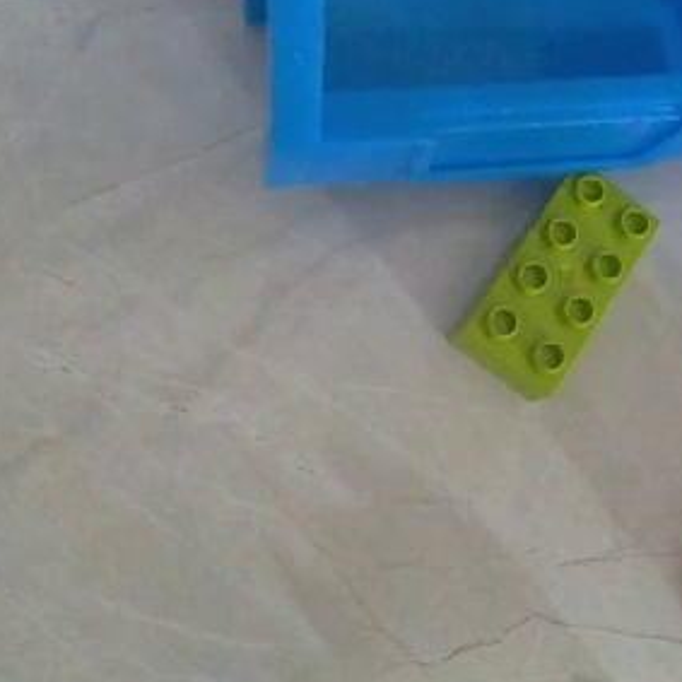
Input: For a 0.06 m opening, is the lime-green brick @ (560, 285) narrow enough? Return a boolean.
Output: true
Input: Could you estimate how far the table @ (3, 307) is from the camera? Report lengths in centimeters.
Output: around 25.8 cm
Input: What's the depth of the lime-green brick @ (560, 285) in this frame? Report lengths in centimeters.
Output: around 27.0 cm
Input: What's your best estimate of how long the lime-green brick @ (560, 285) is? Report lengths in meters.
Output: around 0.065 m
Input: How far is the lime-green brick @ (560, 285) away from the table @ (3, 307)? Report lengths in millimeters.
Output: around 155 mm
